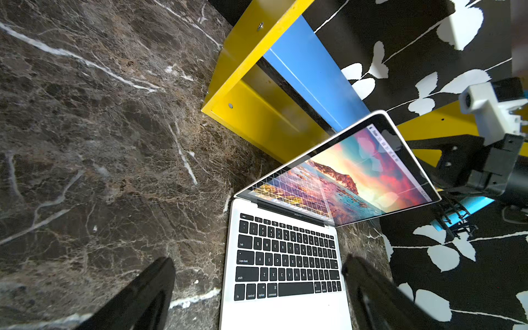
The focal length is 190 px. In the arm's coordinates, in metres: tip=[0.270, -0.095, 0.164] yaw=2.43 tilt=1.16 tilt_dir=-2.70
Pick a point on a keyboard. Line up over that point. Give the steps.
Keyboard: at (286, 257)
Spot straight below the gripper: (159, 269)
Gap right in the image ≈ 0.197 m
Gap up in the image ≈ 0.019 m
Image right, in the arm's axes = (cos(yaw), sin(yaw)) = (cos(2.43), sin(2.43)) = (-0.757, 0.653)
Image up, in the arm's axes = (-sin(yaw), cos(yaw)) = (-0.653, -0.757)
Move = gap right × image right + gap up × image up = 0.197 × (-0.757, 0.653) + 0.019 × (-0.653, -0.757) = (-0.162, 0.114) m
Goal = tip + move = (0.270, -0.095) + (-0.162, 0.114) = (0.108, 0.019) m
Distance to move = √((-0.162)² + 0.114²) = 0.198 m
Lined up already (within 0.02 m)? 0.198 ≥ 0.02, so no
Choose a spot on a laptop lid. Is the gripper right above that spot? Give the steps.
Laptop lid: at (360, 178)
Spot straight below the gripper: (159, 269)
Gap right in the image ≈ 0.165 m
Gap up in the image ≈ 0.095 m
Image right, in the arm's axes = (cos(yaw), sin(yaw)) = (cos(2.43), sin(2.43)) = (-0.757, 0.653)
Image up, in the arm's axes = (-sin(yaw), cos(yaw)) = (-0.653, -0.757)
Move = gap right × image right + gap up × image up = 0.165 × (-0.757, 0.653) + 0.095 × (-0.653, -0.757) = (-0.187, 0.036) m
Goal = tip + move = (0.270, -0.095) + (-0.187, 0.036) = (0.083, -0.059) m
Distance to move = √((-0.187)² + 0.036²) = 0.190 m
Lined up (within 0.02 m)? 0.190 ≥ 0.02, so no
